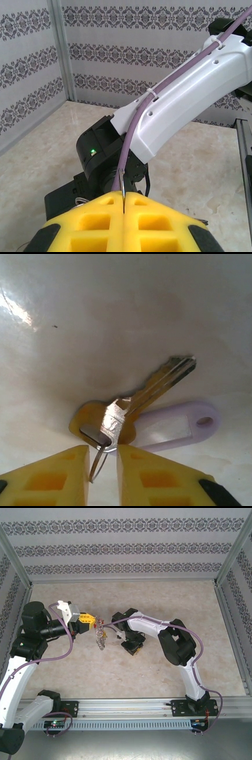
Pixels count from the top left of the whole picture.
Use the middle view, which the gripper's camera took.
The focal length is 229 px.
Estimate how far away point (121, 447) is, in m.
0.085
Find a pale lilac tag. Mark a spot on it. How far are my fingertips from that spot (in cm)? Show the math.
Where the fingertips would meet: pixel (103, 455), depth ~ 9.3 cm
Pale lilac tag: pixel (177, 425), depth ~ 9.2 cm
Forward = object depth - fingertip depth = 9.2 - 9.3 = -0.1 cm
Right of the fingertips ~ 3.0 cm
Down from the fingertips ~ -1.3 cm
Total distance = sqrt(forward**2 + right**2 + down**2) = sqrt((-0.1)**2 + 3.0**2 + (-1.3)**2) = 3.3 cm
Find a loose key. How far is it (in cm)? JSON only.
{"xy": [154, 390], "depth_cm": 7.9}
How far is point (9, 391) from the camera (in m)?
0.081
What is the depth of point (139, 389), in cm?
8.1
